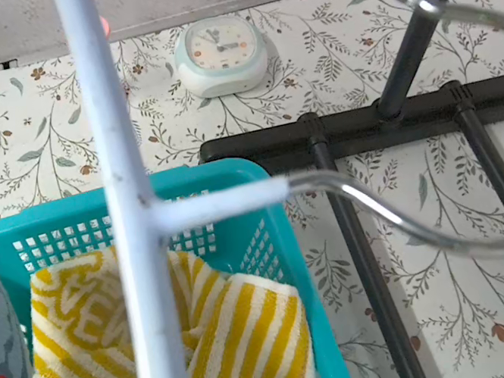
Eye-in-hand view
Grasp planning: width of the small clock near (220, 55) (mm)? 104 millimeters
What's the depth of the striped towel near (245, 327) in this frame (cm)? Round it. 34 centimeters
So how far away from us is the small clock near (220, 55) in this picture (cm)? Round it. 59 centimeters
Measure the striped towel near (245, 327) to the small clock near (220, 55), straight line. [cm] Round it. 34 centimeters
